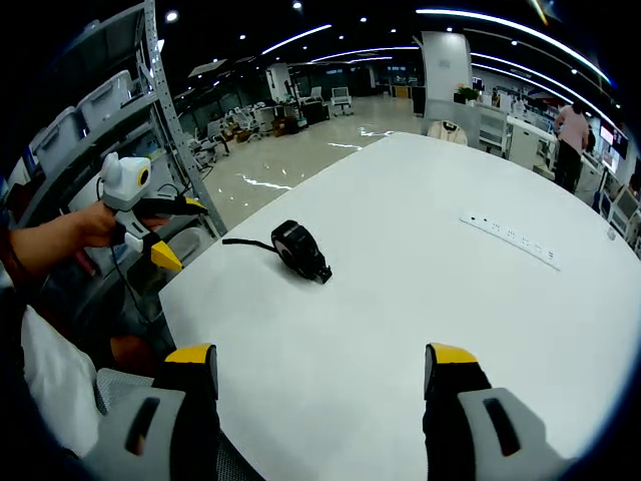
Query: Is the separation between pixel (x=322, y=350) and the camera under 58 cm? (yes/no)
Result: yes
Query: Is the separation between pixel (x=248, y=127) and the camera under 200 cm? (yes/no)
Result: no
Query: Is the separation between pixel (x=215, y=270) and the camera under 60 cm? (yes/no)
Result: yes
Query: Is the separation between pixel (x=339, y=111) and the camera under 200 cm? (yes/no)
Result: no
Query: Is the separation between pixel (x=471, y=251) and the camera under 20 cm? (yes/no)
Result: no
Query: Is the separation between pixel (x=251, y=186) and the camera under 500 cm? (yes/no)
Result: yes
